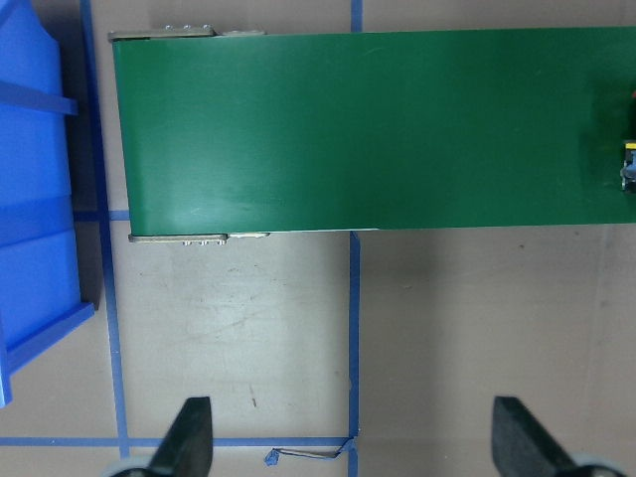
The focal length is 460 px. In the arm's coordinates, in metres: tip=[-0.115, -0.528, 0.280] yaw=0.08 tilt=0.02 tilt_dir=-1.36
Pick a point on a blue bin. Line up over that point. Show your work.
Blue bin: at (43, 308)
Going straight down, the gripper lands at: (334, 261)
Gap right in the image ~ -0.247 m
Gap up in the image ~ -0.022 m
Image right, in the arm's axes = (cos(yaw), sin(yaw)) = (cos(0.08), sin(0.08)) = (0.997, 0.080)
Image up, in the arm's axes = (-sin(yaw), cos(yaw)) = (-0.080, 0.997)
Move = gap right * image right + gap up * image up = -0.247 * (0.997, 0.080) + (-0.022) * (-0.080, 0.997) = (-0.244, -0.042) m
Goal = tip + move = (-0.115, -0.528) + (-0.244, -0.042) = (-0.359, -0.570) m
Length of the move = sqrt((-0.244)**2 + (-0.042)**2) = 0.248 m
Lined up to begin with (within 0.02 m)? 0.248 >= 0.02, so no
